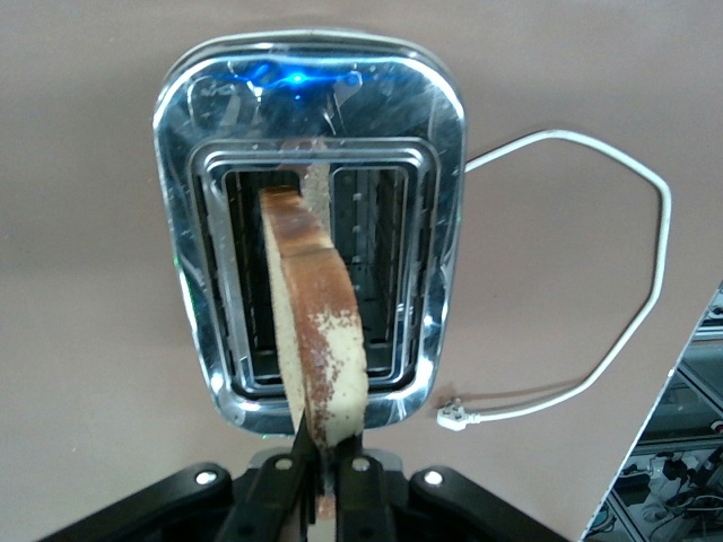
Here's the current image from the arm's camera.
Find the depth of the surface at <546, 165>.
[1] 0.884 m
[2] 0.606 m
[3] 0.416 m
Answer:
[3] 0.416 m
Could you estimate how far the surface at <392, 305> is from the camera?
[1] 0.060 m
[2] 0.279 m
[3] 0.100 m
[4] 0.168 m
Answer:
[2] 0.279 m
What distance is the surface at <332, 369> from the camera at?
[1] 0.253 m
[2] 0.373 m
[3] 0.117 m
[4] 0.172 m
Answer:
[3] 0.117 m
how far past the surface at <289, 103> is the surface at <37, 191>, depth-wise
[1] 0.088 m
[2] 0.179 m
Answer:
[2] 0.179 m
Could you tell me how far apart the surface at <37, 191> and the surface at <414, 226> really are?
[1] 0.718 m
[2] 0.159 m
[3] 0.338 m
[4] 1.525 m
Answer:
[3] 0.338 m
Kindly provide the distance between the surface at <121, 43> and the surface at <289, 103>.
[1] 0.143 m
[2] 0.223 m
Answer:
[2] 0.223 m
